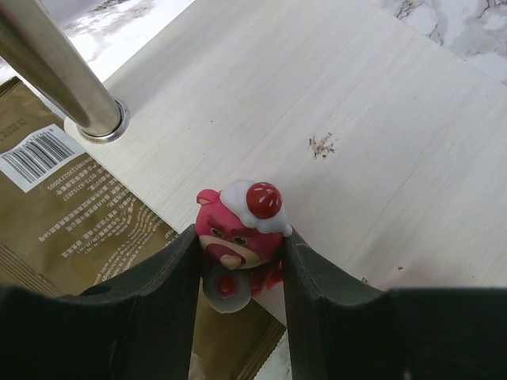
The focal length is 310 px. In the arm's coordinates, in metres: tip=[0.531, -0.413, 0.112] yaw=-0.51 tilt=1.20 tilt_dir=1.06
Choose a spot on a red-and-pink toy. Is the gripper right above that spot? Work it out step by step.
Red-and-pink toy: at (242, 225)
Going straight down, the gripper lands at: (242, 232)
Error right in the picture ≈ 0.001 m
Error up in the picture ≈ -0.003 m
Picture right, in the arm's axes = (cos(yaw), sin(yaw)) = (cos(-0.51), sin(-0.51)) = (0.873, -0.488)
Picture up, in the arm's axes = (-sin(yaw), cos(yaw)) = (0.488, 0.873)
Move = error right · picture right + error up · picture up = 0.001 · (0.873, -0.488) + (-0.003) · (0.488, 0.873) = (-0.001, -0.003) m
New position = tip + move = (0.531, -0.413) + (-0.001, -0.003) = (0.530, -0.416) m
Distance to move = √((-0.001)² + (-0.003)²) = 0.003 m
Lined up (within 0.02 m)? 0.003 < 0.02, so yes
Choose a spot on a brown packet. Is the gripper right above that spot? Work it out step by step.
Brown packet: at (74, 229)
Going straight down, the gripper lands at: (242, 232)
Error right in the picture ≈ -0.114 m
Error up in the picture ≈ 0.013 m
Picture right, in the arm's axes = (cos(yaw), sin(yaw)) = (cos(-0.51), sin(-0.51)) = (0.873, -0.488)
Picture up, in the arm's axes = (-sin(yaw), cos(yaw)) = (0.488, 0.873)
Move = error right · picture right + error up · picture up = -0.114 · (0.873, -0.488) + 0.013 · (0.488, 0.873) = (-0.093, 0.067) m
New position = tip + move = (0.531, -0.413) + (-0.093, 0.067) = (0.438, -0.346) m
Distance to move = √((-0.093)² + 0.067²) = 0.115 m
Lined up (within 0.02 m)? 0.115 ≥ 0.02, so no
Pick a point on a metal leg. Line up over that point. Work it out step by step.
Metal leg: at (36, 47)
Going straight down, the gripper lands at: (242, 232)
Error right in the picture ≈ -0.077 m
Error up in the picture ≈ 0.060 m
Picture right, in the arm's axes = (cos(yaw), sin(yaw)) = (cos(-0.51), sin(-0.51)) = (0.873, -0.488)
Picture up, in the arm's axes = (-sin(yaw), cos(yaw)) = (0.488, 0.873)
Move = error right · picture right + error up · picture up = -0.077 · (0.873, -0.488) + 0.060 · (0.488, 0.873) = (-0.038, 0.090) m
New position = tip + move = (0.531, -0.413) + (-0.038, 0.090) = (0.493, -0.323) m
Distance to move = √((-0.038)² + 0.090²) = 0.098 m
Lined up already (within 0.02 m)? 0.098 ≥ 0.02, so no
